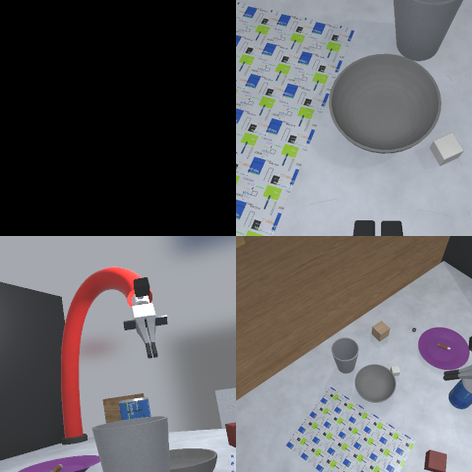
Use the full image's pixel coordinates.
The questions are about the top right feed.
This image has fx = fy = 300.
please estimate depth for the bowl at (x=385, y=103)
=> Roughly 14.7in.
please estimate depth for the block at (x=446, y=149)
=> Roughly 12.7in.
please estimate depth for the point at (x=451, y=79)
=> Roughly 15.3in.
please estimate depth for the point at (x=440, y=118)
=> Roughly 14.4in.
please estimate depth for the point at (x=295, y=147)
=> Roughly 14.1in.
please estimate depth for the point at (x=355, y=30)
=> Roughly 17.1in.
